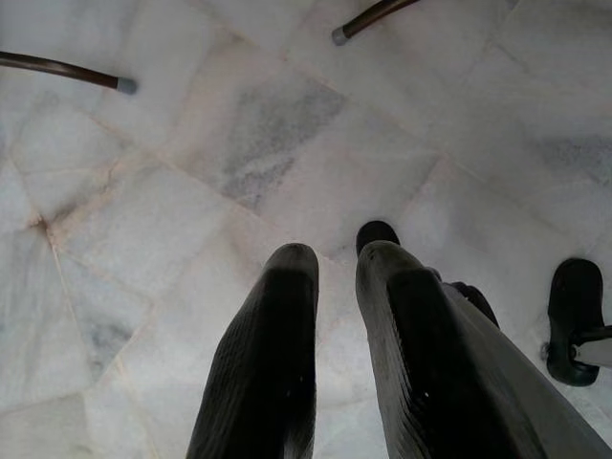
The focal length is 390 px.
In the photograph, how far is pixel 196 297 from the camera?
0.70 meters

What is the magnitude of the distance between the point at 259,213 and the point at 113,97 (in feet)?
1.20

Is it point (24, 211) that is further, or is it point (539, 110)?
point (24, 211)

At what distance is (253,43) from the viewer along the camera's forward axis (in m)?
0.69

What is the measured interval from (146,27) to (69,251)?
1.480ft

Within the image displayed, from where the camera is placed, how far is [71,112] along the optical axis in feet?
2.43

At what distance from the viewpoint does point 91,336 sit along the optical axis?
2.397ft

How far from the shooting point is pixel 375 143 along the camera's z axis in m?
0.66

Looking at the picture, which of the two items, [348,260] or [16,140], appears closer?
[348,260]

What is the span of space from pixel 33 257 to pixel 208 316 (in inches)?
14.65

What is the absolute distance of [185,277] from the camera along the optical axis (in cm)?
70.5

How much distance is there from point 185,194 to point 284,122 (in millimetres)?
222

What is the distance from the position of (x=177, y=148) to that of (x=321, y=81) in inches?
11.36

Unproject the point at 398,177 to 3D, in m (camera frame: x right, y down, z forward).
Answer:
(0.153, -0.086, 0.658)

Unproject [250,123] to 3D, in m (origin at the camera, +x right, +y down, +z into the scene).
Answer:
(-0.105, -0.187, 0.689)

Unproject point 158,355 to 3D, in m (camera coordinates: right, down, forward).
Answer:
(-0.281, 0.237, 0.714)

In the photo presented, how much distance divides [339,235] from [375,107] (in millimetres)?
230

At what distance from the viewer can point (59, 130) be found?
742mm

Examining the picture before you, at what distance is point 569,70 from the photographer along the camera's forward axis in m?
0.63

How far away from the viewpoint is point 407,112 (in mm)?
658

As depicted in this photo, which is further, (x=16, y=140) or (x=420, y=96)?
(x=16, y=140)
